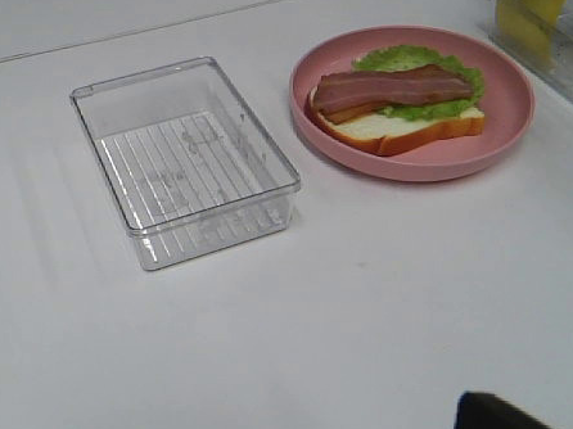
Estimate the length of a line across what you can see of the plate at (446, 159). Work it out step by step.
Physical size ≈ 20.6 cm
Edge pixels: (290, 103), (533, 103)
Apparent size = 533 - 290 = 243 px
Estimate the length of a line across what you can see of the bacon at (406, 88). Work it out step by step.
Physical size ≈ 13.5 cm
Edge pixels: (313, 99), (468, 82)
Apparent size = sqrt((468 - 313)^2 + (99 - 82)^2) = 156 px
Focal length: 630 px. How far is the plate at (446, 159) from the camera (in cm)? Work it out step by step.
Distance from the camera = focal length * physical size / apparent size = 630 * 20.6 / 243 = 53.4 cm
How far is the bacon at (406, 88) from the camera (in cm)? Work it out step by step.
Distance from the camera = focal length * physical size / apparent size = 630 * 13.5 / 156 = 54.5 cm
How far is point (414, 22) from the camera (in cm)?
69.6
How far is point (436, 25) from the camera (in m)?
0.69
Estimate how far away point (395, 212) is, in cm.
50.8
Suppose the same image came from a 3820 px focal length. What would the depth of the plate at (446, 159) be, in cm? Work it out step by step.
Distance from the camera = focal length * physical size / apparent size = 3820 * 20.6 / 243 = 323.8 cm
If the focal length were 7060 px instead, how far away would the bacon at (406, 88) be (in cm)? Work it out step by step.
Distance from the camera = focal length * physical size / apparent size = 7060 * 13.5 / 156 = 611.0 cm
